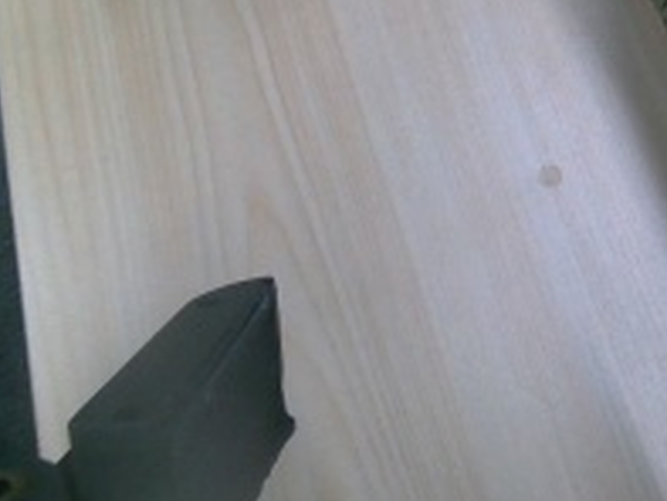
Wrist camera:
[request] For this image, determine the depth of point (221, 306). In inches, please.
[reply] roughly 3.8 in
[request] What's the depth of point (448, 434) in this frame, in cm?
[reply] roughly 17.4 cm
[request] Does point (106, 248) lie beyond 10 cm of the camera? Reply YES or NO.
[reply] YES
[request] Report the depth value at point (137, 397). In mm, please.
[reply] roughly 76 mm
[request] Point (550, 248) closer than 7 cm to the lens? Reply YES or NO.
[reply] NO
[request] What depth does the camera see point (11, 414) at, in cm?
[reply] roughly 31.0 cm
